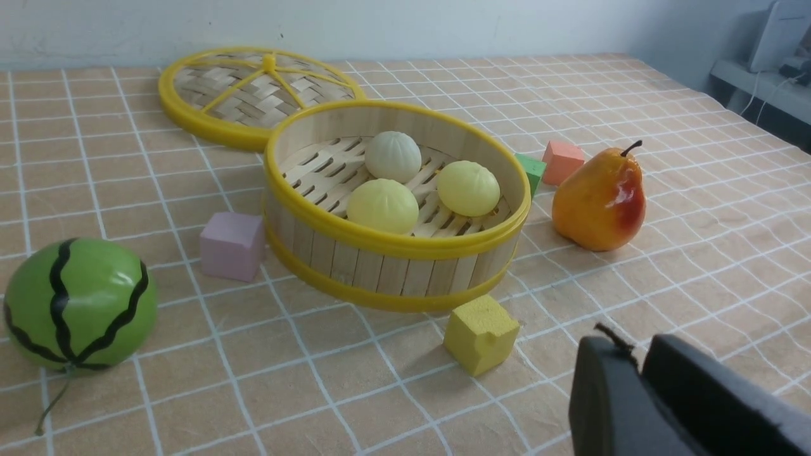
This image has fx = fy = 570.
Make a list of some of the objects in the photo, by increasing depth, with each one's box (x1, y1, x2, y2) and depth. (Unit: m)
green toy watermelon: [3, 238, 157, 373], 0.292 m
yellow block: [444, 295, 520, 377], 0.373 m
pink block: [200, 212, 265, 282], 0.396 m
white ball: [365, 131, 422, 184], 0.490 m
orange pear: [552, 141, 646, 251], 0.501 m
bamboo steamer basket: [262, 100, 531, 312], 0.510 m
green block: [514, 154, 547, 196], 0.577 m
bamboo steamer lid: [158, 48, 365, 152], 0.584 m
pink block: [542, 141, 585, 186], 0.610 m

